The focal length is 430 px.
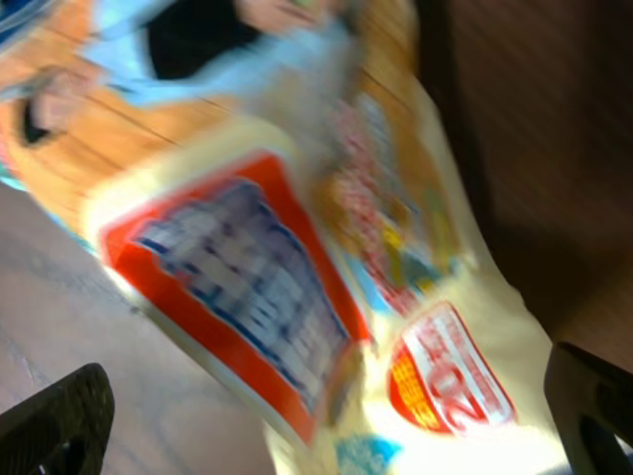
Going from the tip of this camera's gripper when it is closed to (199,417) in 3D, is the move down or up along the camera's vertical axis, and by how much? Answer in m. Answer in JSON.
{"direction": "down", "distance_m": 0.046}

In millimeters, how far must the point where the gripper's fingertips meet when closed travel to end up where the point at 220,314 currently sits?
30

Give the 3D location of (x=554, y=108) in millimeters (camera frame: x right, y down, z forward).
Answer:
(76, -41, 135)

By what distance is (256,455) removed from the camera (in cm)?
19.4

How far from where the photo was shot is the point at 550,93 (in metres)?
0.13

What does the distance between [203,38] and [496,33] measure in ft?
0.29

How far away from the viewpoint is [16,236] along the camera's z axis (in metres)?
0.17

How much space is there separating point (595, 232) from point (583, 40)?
0.06 metres

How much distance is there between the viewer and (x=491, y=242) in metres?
0.15

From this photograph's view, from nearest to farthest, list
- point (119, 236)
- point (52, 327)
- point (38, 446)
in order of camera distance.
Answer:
point (38, 446), point (119, 236), point (52, 327)

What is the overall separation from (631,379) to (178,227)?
0.09m

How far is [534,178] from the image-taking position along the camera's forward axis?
0.14 metres

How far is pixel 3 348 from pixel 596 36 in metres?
0.26

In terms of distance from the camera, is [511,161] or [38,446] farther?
[511,161]

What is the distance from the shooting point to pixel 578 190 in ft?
0.47

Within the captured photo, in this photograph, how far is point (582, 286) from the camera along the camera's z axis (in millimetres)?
153

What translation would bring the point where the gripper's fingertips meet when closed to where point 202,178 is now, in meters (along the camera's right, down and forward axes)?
(-0.026, -0.048, 0.003)

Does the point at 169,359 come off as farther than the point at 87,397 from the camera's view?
Yes

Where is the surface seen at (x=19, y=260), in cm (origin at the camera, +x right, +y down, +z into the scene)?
(-12.0, 0.9, 17.1)

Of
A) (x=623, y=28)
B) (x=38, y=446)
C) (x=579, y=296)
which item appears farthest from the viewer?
(x=579, y=296)

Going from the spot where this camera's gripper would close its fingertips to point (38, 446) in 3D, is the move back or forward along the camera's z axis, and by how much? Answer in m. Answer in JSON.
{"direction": "back", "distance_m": 0.027}

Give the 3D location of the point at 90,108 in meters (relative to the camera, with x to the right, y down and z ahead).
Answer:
(-0.055, -0.031, 0.104)

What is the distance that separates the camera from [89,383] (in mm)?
84

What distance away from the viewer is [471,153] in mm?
142

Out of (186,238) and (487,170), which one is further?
(487,170)

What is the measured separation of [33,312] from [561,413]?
193 millimetres
